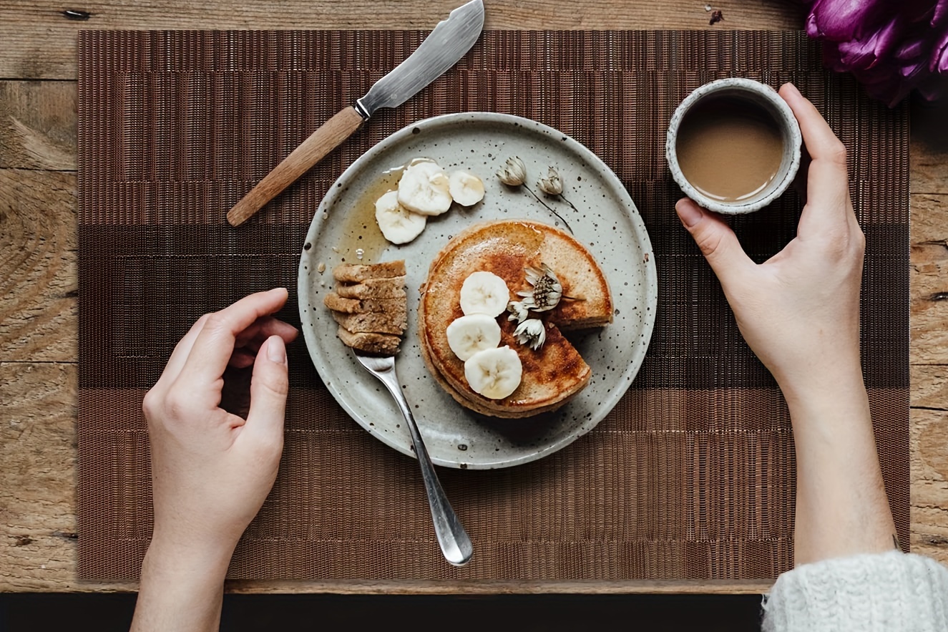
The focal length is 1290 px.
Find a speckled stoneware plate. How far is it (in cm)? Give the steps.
Location: (501, 203)
Edge pixels: (363, 426), (583, 148)
Size in the image = √((583 - 363)² + (426 - 148)²) = 355 px
Actual size ≈ 19.1 cm
Distance = focal length · actual size / size in the image = 1290 · 19.1 / 355 = 69.4 cm
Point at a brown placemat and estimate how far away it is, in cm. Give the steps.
Location: (371, 494)
Edge pixels: (79, 242), (903, 385)
Size in the image = √((903 - 79)² + (385 - 242)²) = 836 px
Actual size ≈ 45.9 cm
Distance = focal length · actual size / size in the image = 1290 · 45.9 / 836 = 70.8 cm
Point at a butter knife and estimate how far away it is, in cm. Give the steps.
Location: (375, 99)
Edge pixels: (229, 220), (484, 12)
Size in the image = √((484 - 229)² + (220 - 12)²) = 329 px
Actual size ≈ 17.9 cm
Distance = focal length · actual size / size in the image = 1290 · 17.9 / 329 = 70.2 cm
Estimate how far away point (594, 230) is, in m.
0.703
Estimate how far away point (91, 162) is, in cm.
70.6
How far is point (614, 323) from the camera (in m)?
0.700
